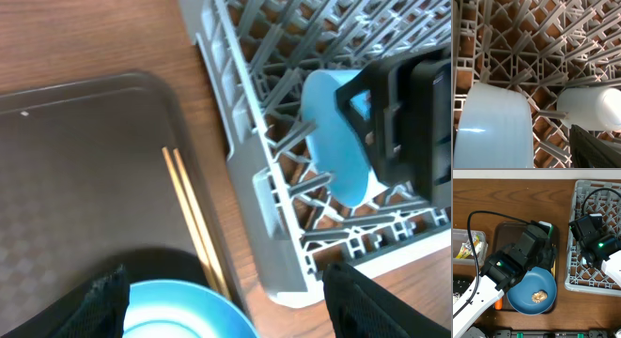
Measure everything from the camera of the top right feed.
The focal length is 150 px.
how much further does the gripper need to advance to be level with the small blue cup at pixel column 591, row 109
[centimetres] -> Approximately 9.3cm.
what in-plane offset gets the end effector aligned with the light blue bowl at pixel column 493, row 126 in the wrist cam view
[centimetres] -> Left 1.2cm; up 1.4cm.
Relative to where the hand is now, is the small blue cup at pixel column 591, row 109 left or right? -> Right.
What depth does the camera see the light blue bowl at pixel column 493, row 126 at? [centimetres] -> Approximately 8.4cm.
